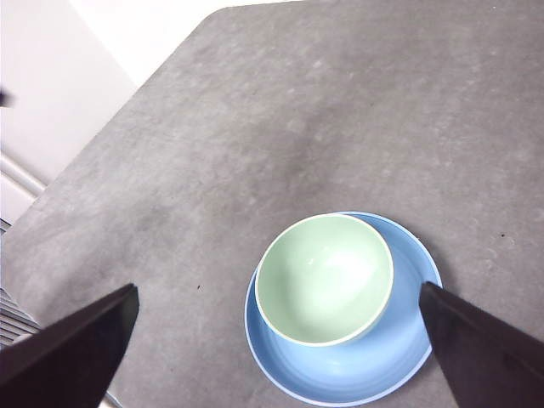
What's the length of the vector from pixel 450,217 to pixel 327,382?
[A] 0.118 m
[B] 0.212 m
B

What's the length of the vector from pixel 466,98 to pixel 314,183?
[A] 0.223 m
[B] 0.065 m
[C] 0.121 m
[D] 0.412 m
A

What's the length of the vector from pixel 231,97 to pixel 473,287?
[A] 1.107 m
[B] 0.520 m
B

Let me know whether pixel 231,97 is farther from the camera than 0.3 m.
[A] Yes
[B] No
A

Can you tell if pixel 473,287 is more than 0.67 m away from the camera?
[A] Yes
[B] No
B

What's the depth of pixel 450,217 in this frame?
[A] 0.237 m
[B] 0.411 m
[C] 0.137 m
B

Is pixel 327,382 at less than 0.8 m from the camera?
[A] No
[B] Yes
B

